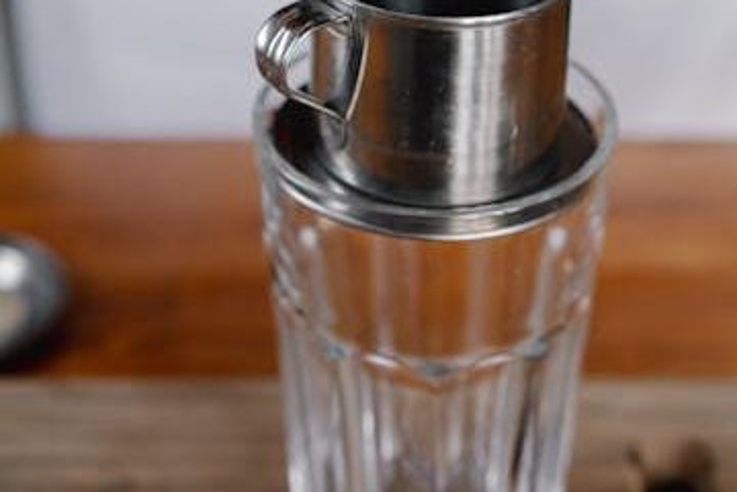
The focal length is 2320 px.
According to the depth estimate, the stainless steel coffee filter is 55.3 centimetres from the camera.
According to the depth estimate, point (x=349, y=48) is 56.0 centimetres from the camera.
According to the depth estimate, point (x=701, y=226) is 79.3 centimetres from the camera.
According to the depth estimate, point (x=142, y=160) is 82.0 centimetres from the camera.
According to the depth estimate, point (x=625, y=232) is 78.7 centimetres from the camera.
